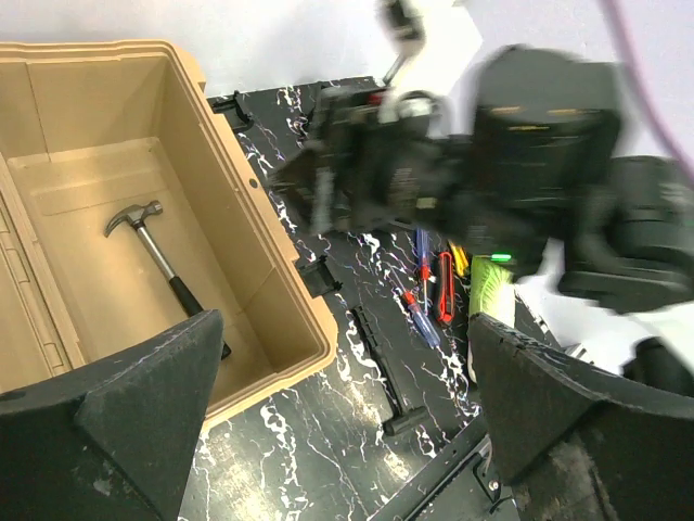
> How much farther off is the point at (638, 292) than the point at (508, 474)? [inches] Round it. Say it as you would aloud.
four inches
> distance from the point at (64, 164) to the point at (580, 416)? [inches] Round it. Say it as you would aloud.
twenty-seven inches
> The point at (64, 164): how much farther than the point at (545, 102)? [inches] Round it. Say it as you would aloud.
sixteen inches
> At what distance from the camera does the point at (551, 401) appear? [inches] Round it. Say it as you would aloud.
three inches
> How far into the scene is the point at (274, 333), counting from the camera? [inches] Round it. Say it as you would aloud.
twenty-one inches
> If you stretched a string from the point at (545, 102) straight to the point at (551, 401), how long would it be? [inches] Round it. Say it as you would aloud.
six inches
